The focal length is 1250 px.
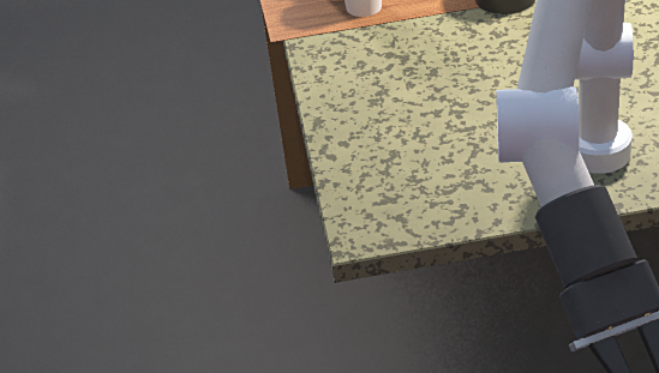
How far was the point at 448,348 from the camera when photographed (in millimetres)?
2338

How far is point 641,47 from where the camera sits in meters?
1.661

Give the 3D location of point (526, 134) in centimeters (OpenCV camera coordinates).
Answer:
(16.1, -4.2, 102.0)

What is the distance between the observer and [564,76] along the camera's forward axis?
104.0 centimetres

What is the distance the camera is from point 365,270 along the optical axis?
139.4cm

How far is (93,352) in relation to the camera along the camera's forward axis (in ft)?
7.976

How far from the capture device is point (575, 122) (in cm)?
101.4

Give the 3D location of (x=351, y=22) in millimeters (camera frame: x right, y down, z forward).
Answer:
(31, -234, 1783)

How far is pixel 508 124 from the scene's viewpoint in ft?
3.349

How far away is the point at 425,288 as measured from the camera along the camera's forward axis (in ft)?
8.110

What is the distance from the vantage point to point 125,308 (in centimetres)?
251.7

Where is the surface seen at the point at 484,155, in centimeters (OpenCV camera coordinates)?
(18.7, -3.8, 151.0)
